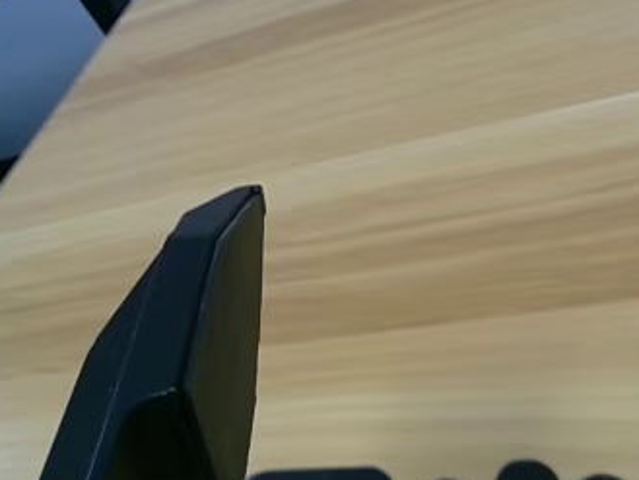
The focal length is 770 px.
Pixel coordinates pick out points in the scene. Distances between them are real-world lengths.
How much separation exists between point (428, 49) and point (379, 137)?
0.06 m

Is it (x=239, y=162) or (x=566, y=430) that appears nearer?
(x=566, y=430)

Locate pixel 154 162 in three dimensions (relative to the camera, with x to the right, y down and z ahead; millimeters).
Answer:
(-73, -36, 349)

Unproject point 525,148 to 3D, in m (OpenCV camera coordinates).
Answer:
(0.069, -0.031, 0.250)

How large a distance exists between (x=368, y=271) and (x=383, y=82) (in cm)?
10.6

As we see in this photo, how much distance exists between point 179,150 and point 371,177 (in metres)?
0.11

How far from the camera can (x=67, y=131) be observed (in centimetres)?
41.3

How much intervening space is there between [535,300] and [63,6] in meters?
1.62

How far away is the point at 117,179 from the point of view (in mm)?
353

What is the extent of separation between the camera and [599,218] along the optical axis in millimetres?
216

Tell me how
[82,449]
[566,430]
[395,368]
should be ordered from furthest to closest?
[395,368] > [566,430] > [82,449]

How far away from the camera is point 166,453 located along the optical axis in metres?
0.09

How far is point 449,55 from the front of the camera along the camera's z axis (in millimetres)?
307

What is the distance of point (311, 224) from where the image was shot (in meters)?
0.27

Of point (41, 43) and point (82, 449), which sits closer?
point (82, 449)

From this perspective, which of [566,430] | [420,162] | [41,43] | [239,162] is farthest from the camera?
[41,43]

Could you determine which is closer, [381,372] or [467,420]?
[467,420]

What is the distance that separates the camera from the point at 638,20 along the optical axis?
0.907ft

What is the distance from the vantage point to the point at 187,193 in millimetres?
317

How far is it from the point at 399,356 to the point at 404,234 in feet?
0.15

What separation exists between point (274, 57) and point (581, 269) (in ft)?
0.69

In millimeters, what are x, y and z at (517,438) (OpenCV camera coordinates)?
(46, 46, 180)

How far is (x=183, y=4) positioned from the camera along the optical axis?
47.1cm
